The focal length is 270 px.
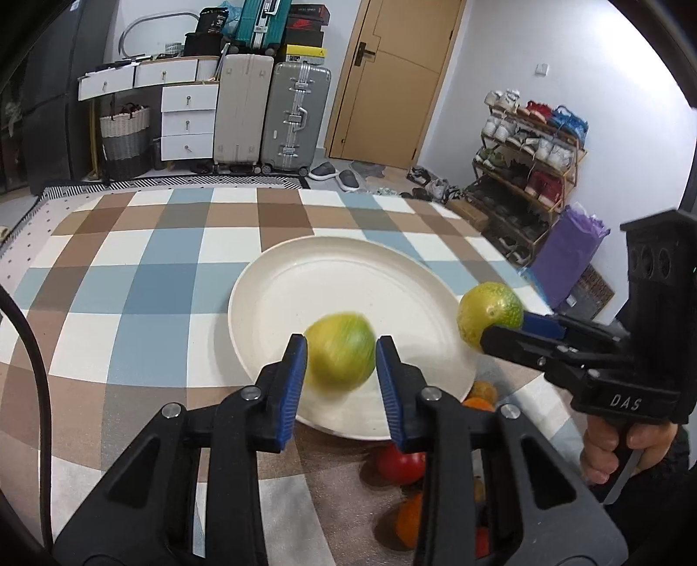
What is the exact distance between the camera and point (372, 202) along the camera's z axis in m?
0.50

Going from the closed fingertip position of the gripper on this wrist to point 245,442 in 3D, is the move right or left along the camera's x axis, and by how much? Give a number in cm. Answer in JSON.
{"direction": "left", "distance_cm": 2.4}

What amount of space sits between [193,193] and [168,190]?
0.175 ft

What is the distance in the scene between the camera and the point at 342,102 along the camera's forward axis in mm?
2429

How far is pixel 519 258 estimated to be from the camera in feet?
4.88

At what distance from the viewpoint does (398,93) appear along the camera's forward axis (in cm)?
247.7

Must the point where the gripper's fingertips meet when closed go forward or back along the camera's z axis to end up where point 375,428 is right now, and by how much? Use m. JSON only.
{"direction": "forward", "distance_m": 0.037}

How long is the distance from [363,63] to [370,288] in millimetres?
2896

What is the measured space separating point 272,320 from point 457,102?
326.9 centimetres

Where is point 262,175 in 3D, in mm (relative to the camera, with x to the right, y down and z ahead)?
(-560, -692, 1759)

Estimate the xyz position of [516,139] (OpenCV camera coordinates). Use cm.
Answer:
(118.7, -90.8, 136.0)

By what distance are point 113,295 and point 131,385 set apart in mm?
107

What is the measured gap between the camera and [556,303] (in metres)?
1.23

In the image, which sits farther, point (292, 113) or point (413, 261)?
point (292, 113)

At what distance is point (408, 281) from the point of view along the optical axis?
12.02 inches

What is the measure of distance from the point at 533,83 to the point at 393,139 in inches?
70.86

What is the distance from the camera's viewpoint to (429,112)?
2.72 meters

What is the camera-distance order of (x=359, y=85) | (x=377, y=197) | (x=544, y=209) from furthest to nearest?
(x=359, y=85), (x=544, y=209), (x=377, y=197)

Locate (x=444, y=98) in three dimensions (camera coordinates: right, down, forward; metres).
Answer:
(1.257, -2.139, 2.589)

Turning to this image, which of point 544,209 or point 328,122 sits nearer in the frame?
point 544,209

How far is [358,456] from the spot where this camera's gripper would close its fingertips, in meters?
0.10

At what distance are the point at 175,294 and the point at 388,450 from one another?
229 millimetres

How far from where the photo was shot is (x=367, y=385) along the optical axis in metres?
0.20

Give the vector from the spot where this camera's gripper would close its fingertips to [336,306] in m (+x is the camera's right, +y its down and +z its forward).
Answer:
(-0.004, -0.002, 0.128)

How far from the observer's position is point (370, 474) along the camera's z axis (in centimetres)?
14.7

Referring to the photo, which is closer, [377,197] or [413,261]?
[413,261]

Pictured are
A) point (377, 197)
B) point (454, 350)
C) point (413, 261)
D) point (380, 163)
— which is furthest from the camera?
point (380, 163)
